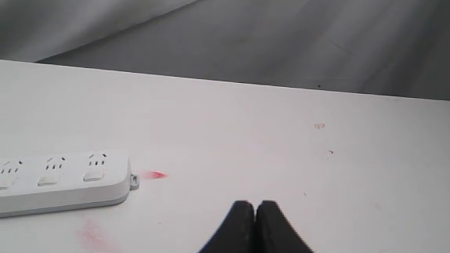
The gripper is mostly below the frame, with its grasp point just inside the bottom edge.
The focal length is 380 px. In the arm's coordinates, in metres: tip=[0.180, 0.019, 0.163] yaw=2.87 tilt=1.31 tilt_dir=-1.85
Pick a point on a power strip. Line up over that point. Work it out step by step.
Power strip: pixel (63, 181)
Spot straight below the gripper: below the image
Gap right in the image ≈ -0.179 m
Gap up in the image ≈ 0.215 m
Image right, in the arm's axes = (cos(yaw), sin(yaw)) = (cos(2.87), sin(2.87)) = (-0.963, 0.268)
Image up, in the arm's axes = (-sin(yaw), cos(yaw)) = (-0.268, -0.963)
Move = gap right · image right + gap up · image up = -0.179 · (-0.963, 0.268) + 0.215 · (-0.268, -0.963) = (0.115, -0.255) m
New position = tip + move = (0.180, 0.019) + (0.115, -0.255) = (0.295, -0.236) m
Length of the move = √(0.115² + (-0.255)²) = 0.280 m
Already lined up (within 0.02 m)? 0.280 ≥ 0.02, so no
